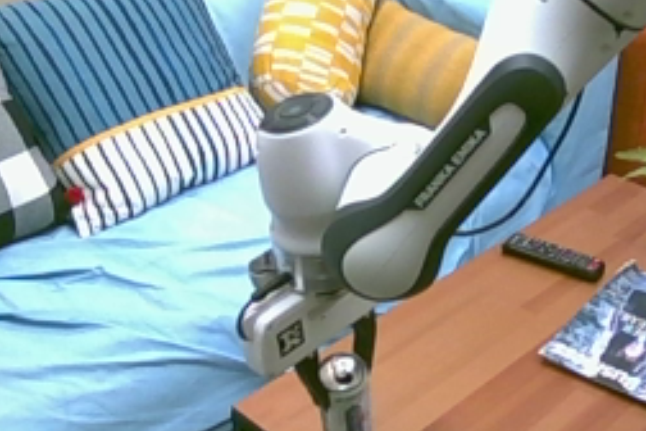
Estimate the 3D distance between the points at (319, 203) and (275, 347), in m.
0.156
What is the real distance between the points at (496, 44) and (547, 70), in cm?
4.5
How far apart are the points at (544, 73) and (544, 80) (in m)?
0.006
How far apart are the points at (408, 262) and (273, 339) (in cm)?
20.4
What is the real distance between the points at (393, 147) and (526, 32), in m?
0.182
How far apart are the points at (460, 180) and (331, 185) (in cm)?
15.4
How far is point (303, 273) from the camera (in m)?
0.950
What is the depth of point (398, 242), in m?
0.815
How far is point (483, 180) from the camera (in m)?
0.792
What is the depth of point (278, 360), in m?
0.982
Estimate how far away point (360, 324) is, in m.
1.067
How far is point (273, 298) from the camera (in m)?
0.962
